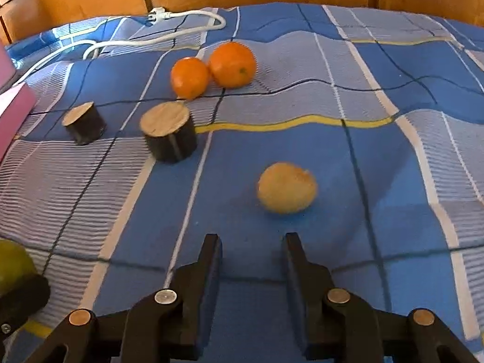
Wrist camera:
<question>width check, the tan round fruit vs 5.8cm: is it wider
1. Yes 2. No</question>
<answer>2. No</answer>
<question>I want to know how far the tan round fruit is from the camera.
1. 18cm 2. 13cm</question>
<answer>2. 13cm</answer>
